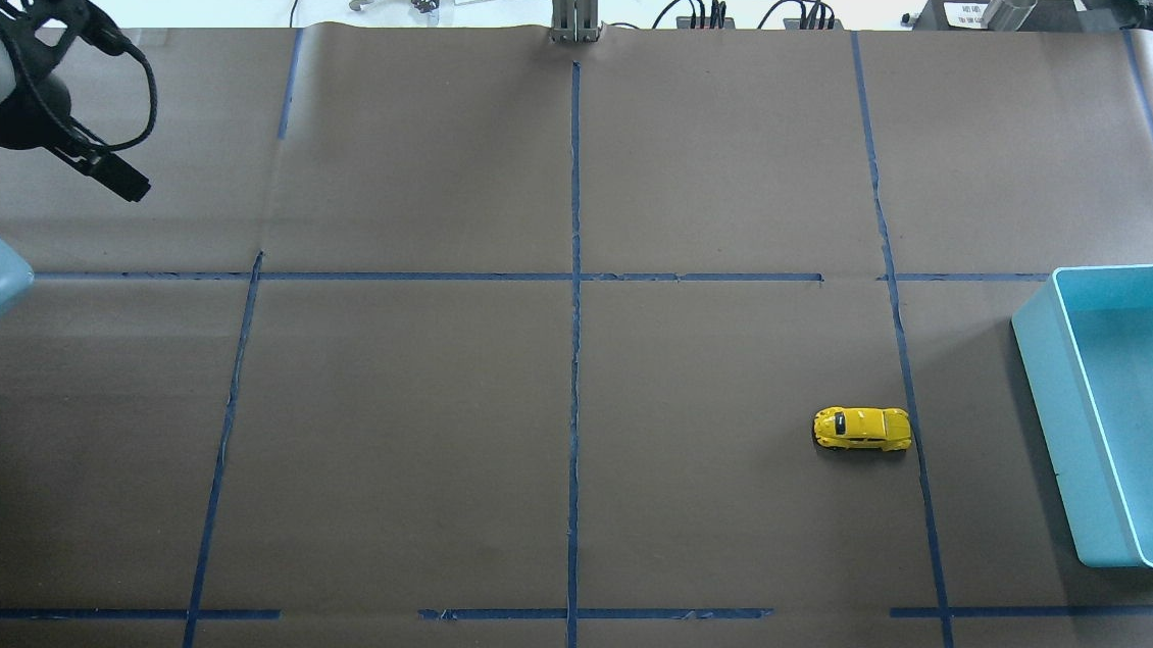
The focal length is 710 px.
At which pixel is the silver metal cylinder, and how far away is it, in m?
(1002, 12), 1.076 m
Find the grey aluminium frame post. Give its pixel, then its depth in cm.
(574, 18), 99.1 cm
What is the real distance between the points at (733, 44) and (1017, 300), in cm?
52.2
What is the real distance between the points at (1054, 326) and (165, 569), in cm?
100.3
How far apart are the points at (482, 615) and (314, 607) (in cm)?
17.8
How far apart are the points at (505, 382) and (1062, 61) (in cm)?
92.0
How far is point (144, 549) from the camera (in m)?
0.772
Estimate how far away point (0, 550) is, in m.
0.767
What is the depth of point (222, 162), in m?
0.951
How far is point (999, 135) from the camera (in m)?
0.981
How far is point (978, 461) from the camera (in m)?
0.820
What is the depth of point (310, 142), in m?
0.967
